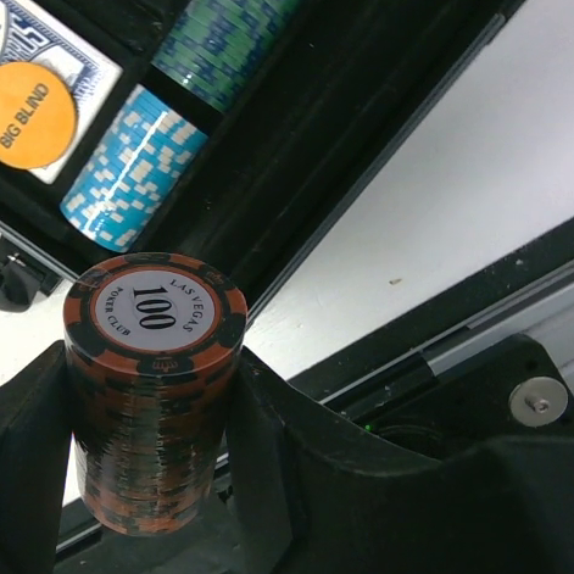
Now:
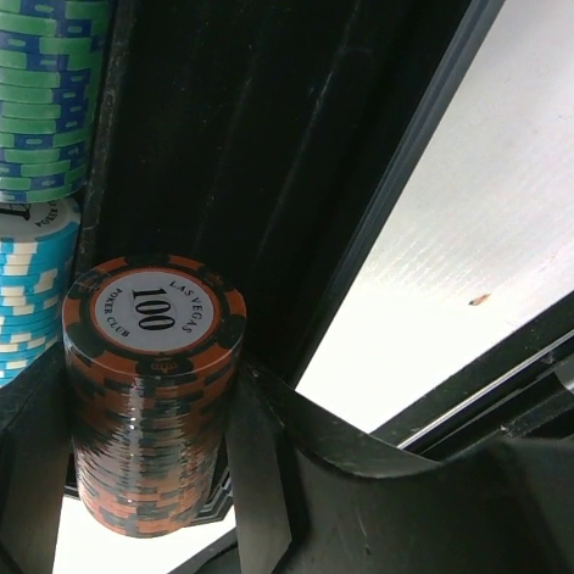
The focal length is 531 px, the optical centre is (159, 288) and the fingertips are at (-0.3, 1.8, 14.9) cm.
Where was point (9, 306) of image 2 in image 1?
[159, 161]
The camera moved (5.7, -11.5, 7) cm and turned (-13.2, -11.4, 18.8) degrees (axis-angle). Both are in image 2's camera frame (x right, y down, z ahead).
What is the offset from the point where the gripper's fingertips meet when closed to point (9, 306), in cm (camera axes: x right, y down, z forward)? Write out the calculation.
In image 1: (159, 161)
Lens distortion: small
Corrected for the turn = (159, 161) rotated by (13.2, 11.4, -18.8) degrees = (202, 10)
Disparity in y = 10 − 306 = -296 px
Pixels from centre = 10 − 288 = -278 px
Depth = (focal length × move down − pixels from centre × move ahead) / disparity = (531 × (-11.5) − (-278) × 7) / (-296) = (-6106.5 − (-1946)) / (-296) = -4160.5 / (-296) = 14.1 cm
Right of the camera = (x − centre x) × depth / focal length = (9 − 159) × 14.1 / 531 = -4.0 cm
Down from the camera = (y − centre y) × depth / focal length = (306 − 288) × 14.1 / 531 = 0.5 cm
From the fingertips = (right, down, depth) − fingertips = (-4.0, 0.5, 14.1) − (-0.3, 1.8, 14.9) = (-3.7, -1.3, -0.8) cm
Would closing now pinch that exact spot? maybe
